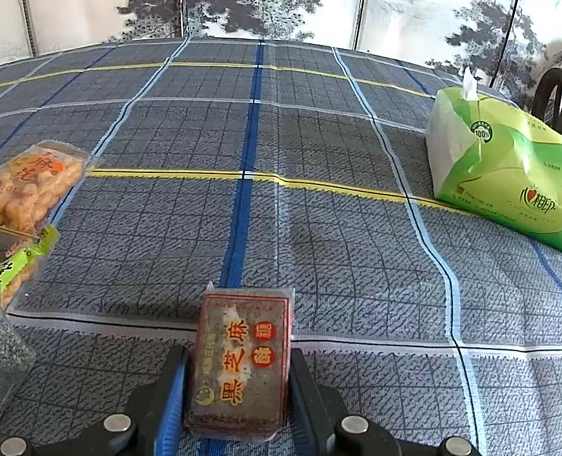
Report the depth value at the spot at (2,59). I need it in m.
0.772

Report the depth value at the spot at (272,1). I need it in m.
0.811

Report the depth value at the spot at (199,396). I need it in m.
0.094

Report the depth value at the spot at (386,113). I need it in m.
0.314

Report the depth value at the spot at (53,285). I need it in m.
0.136

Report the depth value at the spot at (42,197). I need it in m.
0.141

